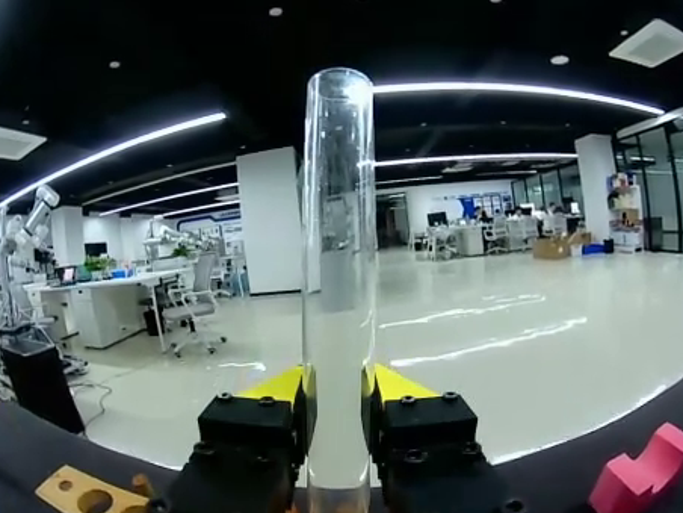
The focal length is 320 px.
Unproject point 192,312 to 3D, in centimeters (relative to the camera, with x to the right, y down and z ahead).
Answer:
(-136.3, 51.4, 267.8)

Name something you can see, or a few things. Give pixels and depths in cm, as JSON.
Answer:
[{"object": "tube", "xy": [339, 248], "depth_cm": 9.1}]

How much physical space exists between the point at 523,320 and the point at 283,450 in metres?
3.071

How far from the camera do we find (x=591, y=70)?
2.615m

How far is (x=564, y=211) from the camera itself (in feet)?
16.840

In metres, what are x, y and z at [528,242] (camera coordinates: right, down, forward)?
(3.541, -0.250, 5.342)

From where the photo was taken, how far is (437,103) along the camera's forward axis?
4.016 metres

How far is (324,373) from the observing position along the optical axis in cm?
9.2

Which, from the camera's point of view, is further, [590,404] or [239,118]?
[239,118]

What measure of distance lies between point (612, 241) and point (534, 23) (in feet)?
14.014

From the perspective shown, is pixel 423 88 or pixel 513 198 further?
pixel 513 198

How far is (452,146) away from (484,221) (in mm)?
1466

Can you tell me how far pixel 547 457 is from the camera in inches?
7.19

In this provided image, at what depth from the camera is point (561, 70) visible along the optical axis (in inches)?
108.94

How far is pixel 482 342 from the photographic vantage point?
89.79 inches

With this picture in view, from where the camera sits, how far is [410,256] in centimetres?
549.7

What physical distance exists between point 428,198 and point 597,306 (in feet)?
11.356

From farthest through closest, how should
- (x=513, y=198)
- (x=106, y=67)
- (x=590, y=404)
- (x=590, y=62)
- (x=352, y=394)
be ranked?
(x=513, y=198)
(x=590, y=62)
(x=106, y=67)
(x=590, y=404)
(x=352, y=394)
